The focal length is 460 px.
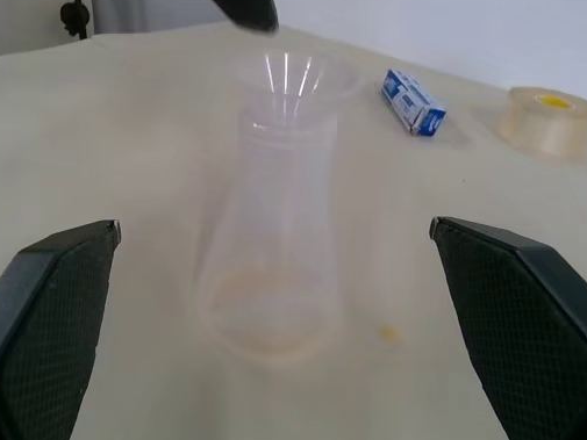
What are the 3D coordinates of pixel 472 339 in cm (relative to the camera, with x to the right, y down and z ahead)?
(3.3, 2.2, 8.8)

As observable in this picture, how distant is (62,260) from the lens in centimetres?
7.0

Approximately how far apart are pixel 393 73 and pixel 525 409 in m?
0.598

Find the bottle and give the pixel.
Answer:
(273, 233)

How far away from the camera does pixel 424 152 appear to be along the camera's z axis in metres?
0.506

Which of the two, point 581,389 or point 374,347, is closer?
point 581,389

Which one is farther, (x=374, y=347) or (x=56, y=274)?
(x=374, y=347)

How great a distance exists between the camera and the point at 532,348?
0.071 meters

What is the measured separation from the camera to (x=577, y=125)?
20.44 inches

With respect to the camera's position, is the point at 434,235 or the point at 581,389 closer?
the point at 581,389

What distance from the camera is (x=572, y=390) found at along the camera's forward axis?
0.211 ft

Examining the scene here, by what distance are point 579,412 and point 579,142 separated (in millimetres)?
556

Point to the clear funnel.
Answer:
(288,77)

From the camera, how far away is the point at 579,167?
0.511 metres

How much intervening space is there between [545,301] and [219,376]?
199 mm

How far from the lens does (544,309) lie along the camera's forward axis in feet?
0.225

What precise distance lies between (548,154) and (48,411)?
1.885 feet

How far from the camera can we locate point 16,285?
0.209ft

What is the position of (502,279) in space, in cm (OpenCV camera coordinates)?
(3.4, 1.0, 7.8)
